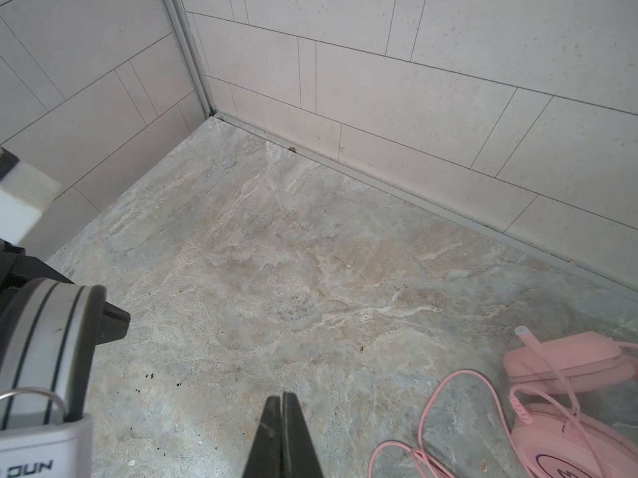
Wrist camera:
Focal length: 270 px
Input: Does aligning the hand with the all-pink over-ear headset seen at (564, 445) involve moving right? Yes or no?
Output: Yes.
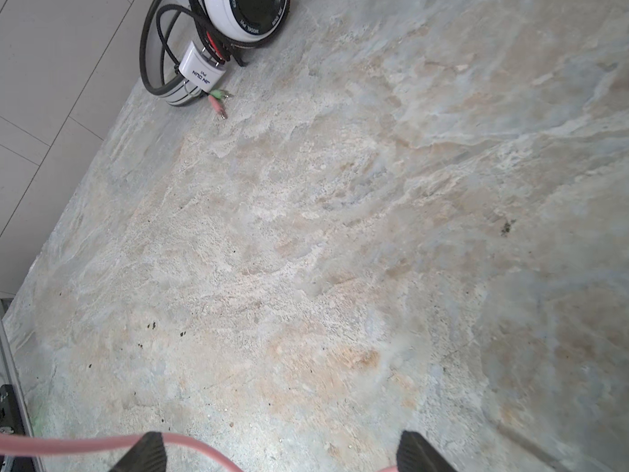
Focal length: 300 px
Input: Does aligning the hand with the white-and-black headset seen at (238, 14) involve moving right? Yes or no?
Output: No.
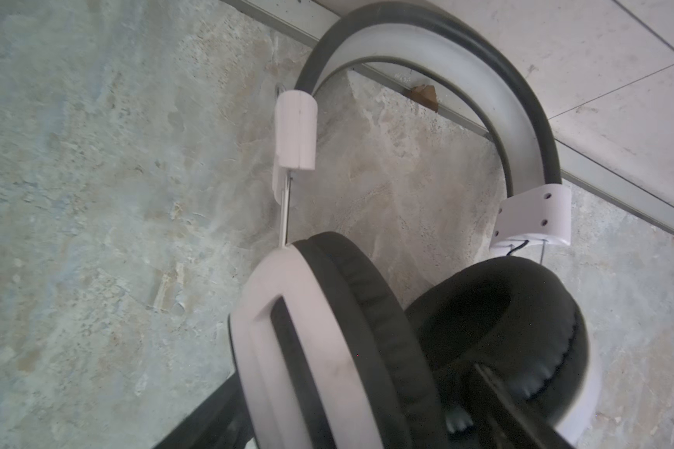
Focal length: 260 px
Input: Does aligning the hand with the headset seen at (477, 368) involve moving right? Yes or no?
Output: Yes.
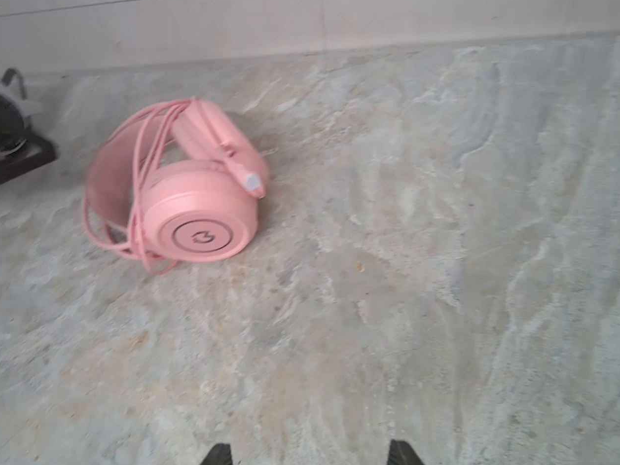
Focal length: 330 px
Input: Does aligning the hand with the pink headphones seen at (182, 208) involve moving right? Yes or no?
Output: No.
